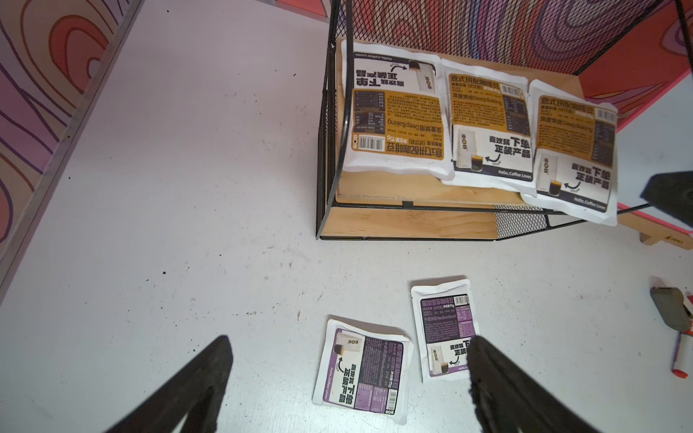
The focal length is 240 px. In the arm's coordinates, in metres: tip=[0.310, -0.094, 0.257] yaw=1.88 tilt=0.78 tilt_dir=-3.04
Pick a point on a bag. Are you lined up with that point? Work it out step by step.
Bag: pixel (398, 125)
Where the gripper would land, going straight down: (311, 307)
Offset right in the image ≈ 0.055 m
Offset up in the image ≈ 0.144 m
Image right, in the arm's axes = (cos(yaw), sin(yaw)) = (cos(1.88), sin(1.88)) = (-0.304, 0.953)
Image up, in the arm's axes = (-sin(yaw), cos(yaw)) = (-0.953, -0.304)
Move = offset right × image right + offset up × image up = 0.055 × (-0.304, 0.953) + 0.144 × (-0.953, -0.304) = (-0.154, 0.009) m
New position = tip + move = (0.310, -0.094) + (-0.154, 0.009) = (0.156, -0.085) m
Length of the move = √((-0.154)² + 0.009²) = 0.154 m
Lined up (within 0.02 m)? 0.154 ≥ 0.02, so no
